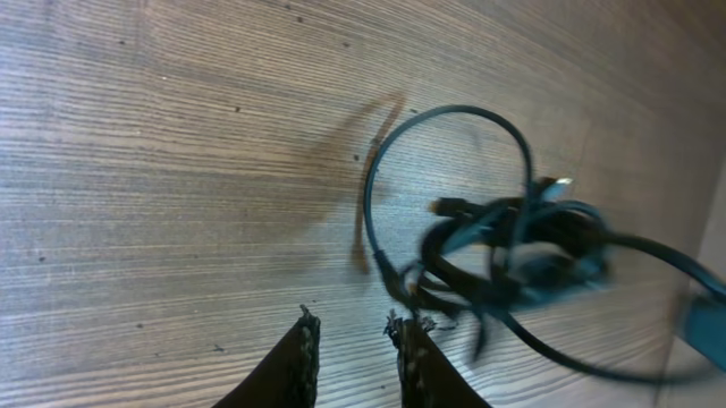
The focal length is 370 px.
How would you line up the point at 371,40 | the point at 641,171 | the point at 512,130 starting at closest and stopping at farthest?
the point at 371,40
the point at 512,130
the point at 641,171

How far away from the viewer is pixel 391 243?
0.305 m

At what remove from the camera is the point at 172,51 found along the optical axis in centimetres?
20.0

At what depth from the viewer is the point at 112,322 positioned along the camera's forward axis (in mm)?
210

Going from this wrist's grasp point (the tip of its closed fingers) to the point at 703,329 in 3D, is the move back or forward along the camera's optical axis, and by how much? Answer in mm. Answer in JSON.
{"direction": "forward", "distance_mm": 31}

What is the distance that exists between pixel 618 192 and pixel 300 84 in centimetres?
46.1

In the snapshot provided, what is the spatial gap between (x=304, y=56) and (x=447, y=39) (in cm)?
12.6

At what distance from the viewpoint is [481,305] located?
19.9 cm

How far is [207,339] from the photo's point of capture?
240 millimetres

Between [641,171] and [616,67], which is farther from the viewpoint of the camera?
[641,171]

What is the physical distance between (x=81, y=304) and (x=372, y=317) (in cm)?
20.0

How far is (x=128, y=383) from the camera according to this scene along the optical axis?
0.723 ft

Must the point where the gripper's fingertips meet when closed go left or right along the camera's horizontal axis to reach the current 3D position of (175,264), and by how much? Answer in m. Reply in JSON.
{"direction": "left", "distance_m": 0.113}

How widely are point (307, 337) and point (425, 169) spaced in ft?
0.805

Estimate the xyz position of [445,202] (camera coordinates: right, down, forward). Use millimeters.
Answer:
(72, -2, 327)

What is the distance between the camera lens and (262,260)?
0.818 feet

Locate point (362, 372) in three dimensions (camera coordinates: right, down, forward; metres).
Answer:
(-0.001, 0.144, 0.314)

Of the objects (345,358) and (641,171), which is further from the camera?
(641,171)

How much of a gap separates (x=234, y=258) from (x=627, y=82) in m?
0.496

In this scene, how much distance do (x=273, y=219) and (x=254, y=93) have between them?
8.2 centimetres

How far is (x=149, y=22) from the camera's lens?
192mm

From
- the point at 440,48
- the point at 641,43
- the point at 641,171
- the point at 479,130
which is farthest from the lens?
the point at 641,171

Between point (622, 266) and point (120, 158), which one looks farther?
point (622, 266)

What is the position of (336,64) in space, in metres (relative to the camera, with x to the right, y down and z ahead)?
(-0.019, -0.096, 0.251)

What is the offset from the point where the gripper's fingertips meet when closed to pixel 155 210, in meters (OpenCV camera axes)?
(-0.119, -0.031, 0.116)

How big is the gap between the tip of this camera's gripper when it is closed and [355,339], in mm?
223

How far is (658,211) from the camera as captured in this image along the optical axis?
0.565 m
